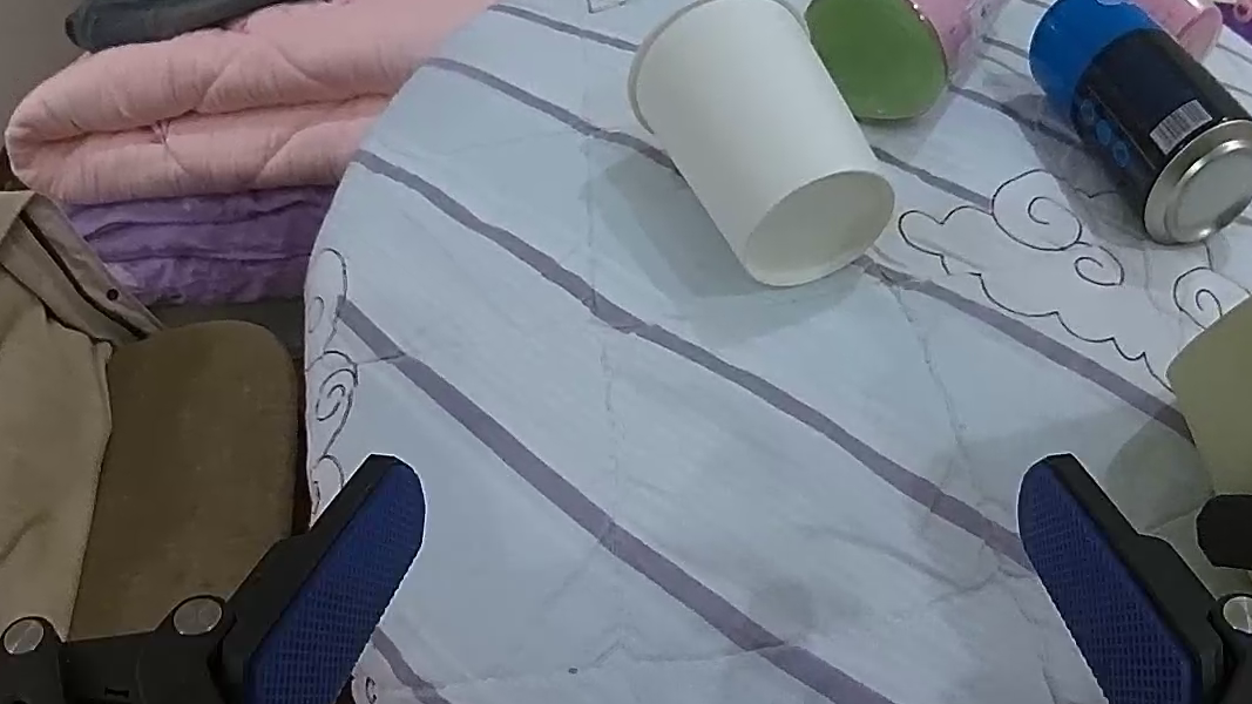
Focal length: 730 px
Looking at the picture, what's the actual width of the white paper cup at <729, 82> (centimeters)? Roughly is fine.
About 6 cm.
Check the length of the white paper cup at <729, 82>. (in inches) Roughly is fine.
About 4 in.
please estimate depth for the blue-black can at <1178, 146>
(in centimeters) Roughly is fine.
About 22 cm.
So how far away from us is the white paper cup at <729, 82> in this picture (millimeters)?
About 226 mm.
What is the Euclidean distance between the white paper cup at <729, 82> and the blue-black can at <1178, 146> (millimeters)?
About 163 mm.
